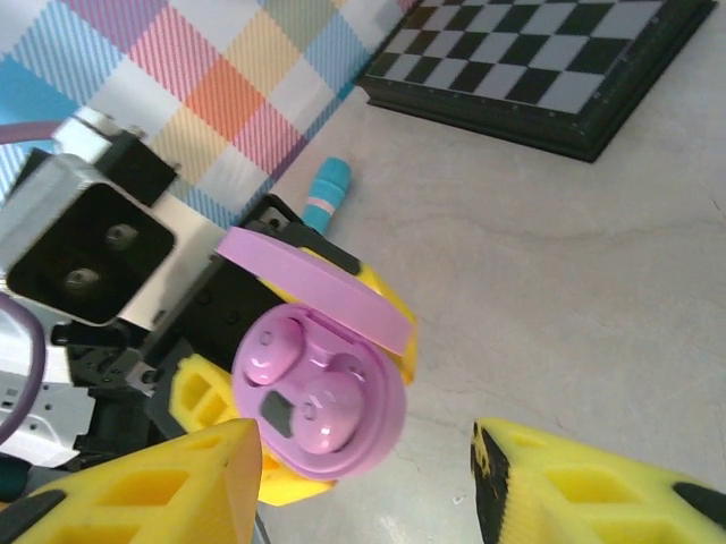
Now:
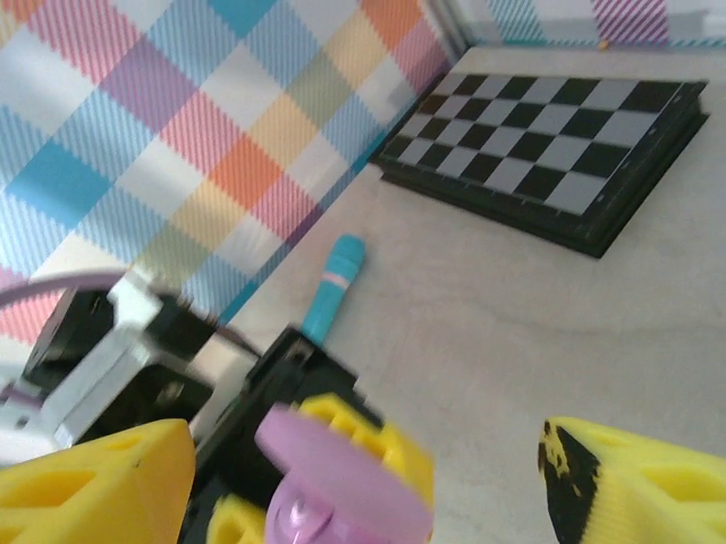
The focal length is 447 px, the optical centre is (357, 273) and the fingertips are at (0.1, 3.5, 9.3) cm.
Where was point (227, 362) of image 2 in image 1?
[193, 226]
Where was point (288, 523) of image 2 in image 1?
[254, 366]
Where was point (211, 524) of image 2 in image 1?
[176, 380]
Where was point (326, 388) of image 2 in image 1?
[301, 243]
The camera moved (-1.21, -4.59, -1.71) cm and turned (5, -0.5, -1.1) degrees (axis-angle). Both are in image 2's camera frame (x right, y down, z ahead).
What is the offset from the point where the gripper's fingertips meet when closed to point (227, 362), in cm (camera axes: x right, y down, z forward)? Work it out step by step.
Match in image 1: (193, 226)
Lens distortion: small
Corrected for the turn = (193, 226) rotated by (-5, 0.5, 1.1) degrees = (199, 262)
Shift in y = 262 − 362 = -100 px
Pixels from centre = 262 − 273 = -11 px
Depth = (focal length × move down − pixels from centre × move ahead) ÷ shift = (447 × (-4.59) − (-11) × (-1.71)) ÷ (-100) = (-2051.73 − 18.81) ÷ (-100) = -2070.54 ÷ (-100) = 20.7 cm
Right of the camera = (x − centre x) × depth ÷ focal length = (227 − 357) × 20.7 ÷ 447 = -6.0 cm
Down from the camera = (y − centre y) × depth ÷ focal length = (362 − 273) × 20.7 ÷ 447 = 4.1 cm
Offset = (right, down, depth) − fingertips = (-6.0, 4.1, 20.7) − (0.1, 3.5, 9.3) = (-6.1, 0.6, 11.4) cm
Between the fingers? no
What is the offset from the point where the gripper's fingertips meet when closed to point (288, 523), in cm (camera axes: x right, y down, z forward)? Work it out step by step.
Match in image 1: (254, 366)
Lens distortion: small
Corrected for the turn = (254, 366) rotated by (-5, 0.5, 1.1) degrees = (254, 405)
Shift in y = 405 − 523 = -118 px
Pixels from centre = 405 − 273 = 132 px
Depth = (focal length × move down − pixels from centre × move ahead) ÷ shift = (447 × (-4.59) − 132 × (-1.71)) ÷ (-118) = (-2051.73 − (-225.72)) ÷ (-118) = -1826.01 ÷ (-118) = 15.5 cm
Right of the camera = (x − centre x) × depth ÷ focal length = (288 − 357) × 15.5 ÷ 447 = -2.4 cm
Down from the camera = (y − centre y) × depth ÷ focal length = (523 − 273) × 15.5 ÷ 447 = 8.7 cm
Offset = (right, down, depth) − fingertips = (-2.4, 8.7, 15.5) − (0.1, 3.5, 9.3) = (-2.5, 5.2, 6.2) cm
Between the fingers? no
